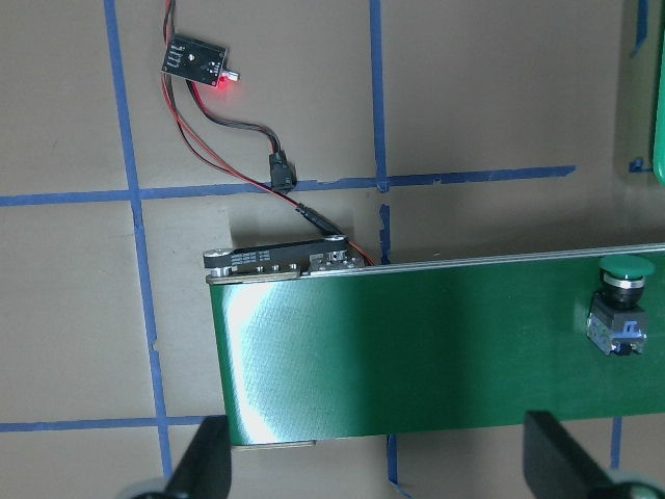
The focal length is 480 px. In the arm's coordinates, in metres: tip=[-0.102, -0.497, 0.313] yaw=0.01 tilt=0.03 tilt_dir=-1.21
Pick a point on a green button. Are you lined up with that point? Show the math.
Green button: at (621, 265)
Going straight down, the gripper lands at: (349, 278)
Gap right in the picture ≈ 0.225 m
Gap up in the picture ≈ 0.009 m
Picture right, in the arm's axes = (cos(yaw), sin(yaw)) = (cos(0.01), sin(0.01)) = (1.000, 0.010)
Picture up, in the arm's axes = (-sin(yaw), cos(yaw)) = (-0.010, 1.000)
Move = gap right × picture right + gap up × picture up = 0.225 × (1.000, 0.010) + 0.009 × (-0.010, 1.000) = (0.225, 0.011) m
Target = tip + move = (-0.102, -0.497) + (0.225, 0.011) = (0.123, -0.486) m
Distance to move = √(0.225² + 0.011²) = 0.225 m
Lined up (within 0.02 m)? 0.225 ≥ 0.02, so no
